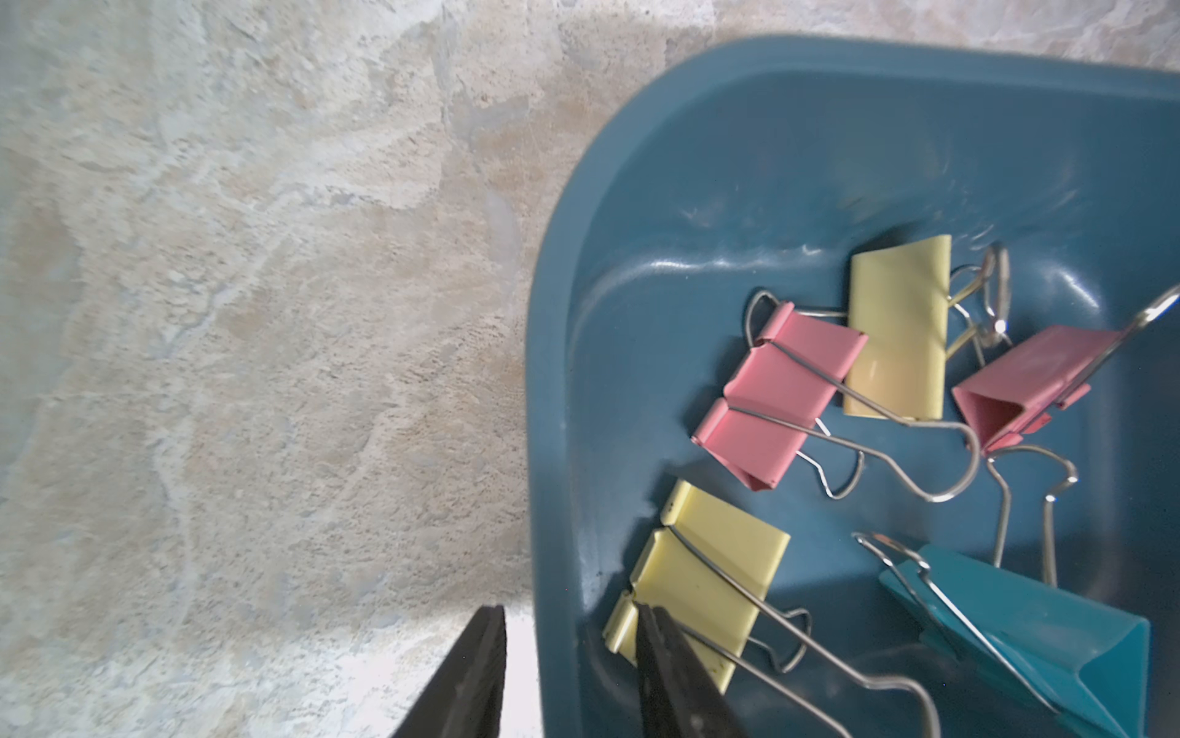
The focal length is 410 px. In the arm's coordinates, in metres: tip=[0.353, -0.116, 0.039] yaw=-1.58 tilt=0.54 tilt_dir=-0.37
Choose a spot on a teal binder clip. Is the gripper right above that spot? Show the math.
Teal binder clip: pixel (1059, 649)
Going straight down, the gripper lands at: (564, 565)
Gap right in the picture ≈ 0.131 m
Gap up in the picture ≈ -0.019 m
Picture right, in the arm's axes = (cos(yaw), sin(yaw)) = (cos(-1.58), sin(-1.58)) = (-0.009, -1.000)
Picture up, in the arm's axes = (-sin(yaw), cos(yaw)) = (1.000, -0.009)
Move = gap right · picture right + gap up · picture up = 0.131 · (-0.009, -1.000) + (-0.019) · (1.000, -0.009) = (-0.020, -0.131) m
Goal = tip + move = (0.353, -0.116) + (-0.020, -0.131) = (0.333, -0.247) m
Distance to move = √((-0.020)² + (-0.131)²) = 0.133 m
Lined up (within 0.02 m)? 0.133 ≥ 0.02, so no
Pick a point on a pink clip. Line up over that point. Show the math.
Pink clip: pixel (772, 388)
Going straight down, the gripper lands at: (564, 565)
Gap right in the picture ≈ 0.062 m
Gap up in the picture ≈ 0.048 m
Picture right, in the arm's axes = (cos(yaw), sin(yaw)) = (cos(-1.58), sin(-1.58)) = (-0.009, -1.000)
Picture up, in the arm's axes = (-sin(yaw), cos(yaw)) = (1.000, -0.009)
Move = gap right · picture right + gap up · picture up = 0.062 · (-0.009, -1.000) + 0.048 · (1.000, -0.009) = (0.047, -0.062) m
Goal = tip + move = (0.353, -0.116) + (0.047, -0.062) = (0.400, -0.178) m
Distance to move = √(0.047² + (-0.062)²) = 0.078 m
Lined up already (within 0.02 m)? 0.078 ≥ 0.02, so no
